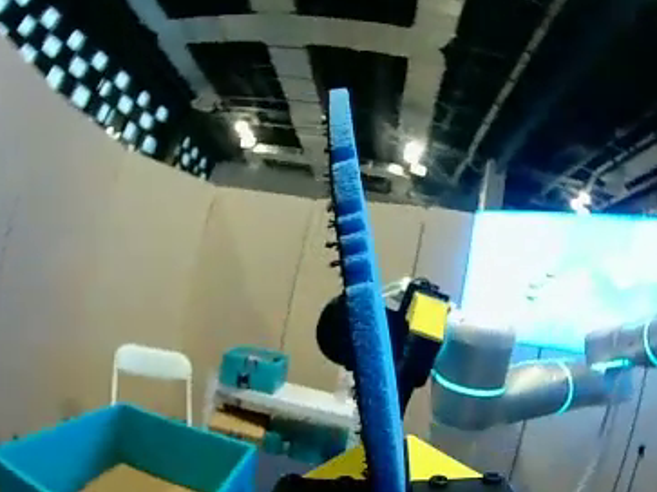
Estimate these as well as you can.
1. Work out how far the point at 201,340 is from the point at 634,342. In feet, please.
Roughly 8.3ft
2. Between the point at 201,340 and the point at 283,93, which is further from where the shot was taken?
The point at 283,93
3. Please tell me the depth of the point at 134,154 as seen from the camera. In feet, please.
Roughly 7.5ft
4. Quick one: the point at 382,96 or the point at 536,435, which is farther out from the camera?
The point at 382,96
5. The point at 634,342 vs the point at 190,207: is the first one farther from the camera?
No
